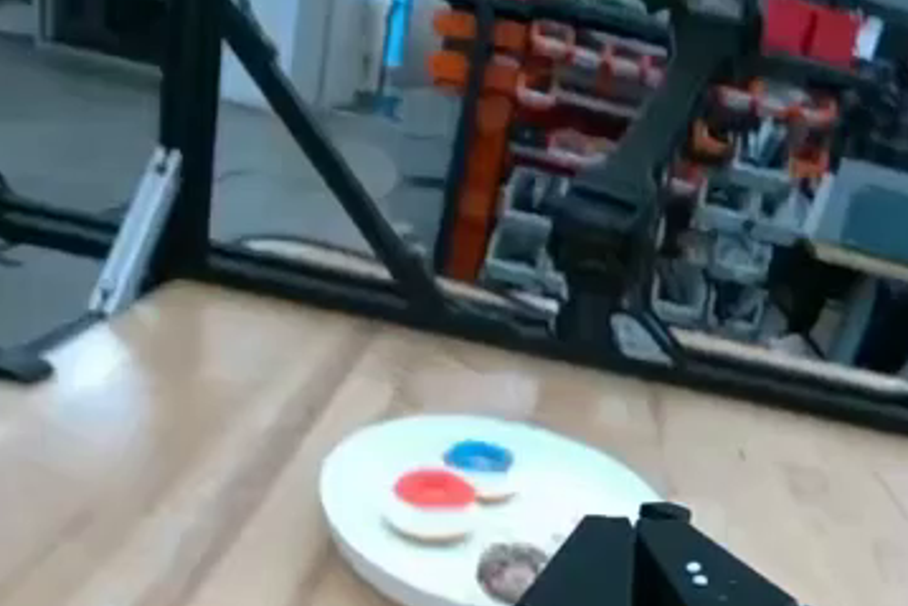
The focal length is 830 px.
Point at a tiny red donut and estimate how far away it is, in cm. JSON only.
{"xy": [429, 490], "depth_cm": 43.2}
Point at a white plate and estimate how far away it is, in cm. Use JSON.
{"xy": [577, 483], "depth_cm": 49.7}
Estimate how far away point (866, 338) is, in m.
2.300
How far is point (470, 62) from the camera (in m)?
2.245
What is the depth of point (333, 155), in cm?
65.9
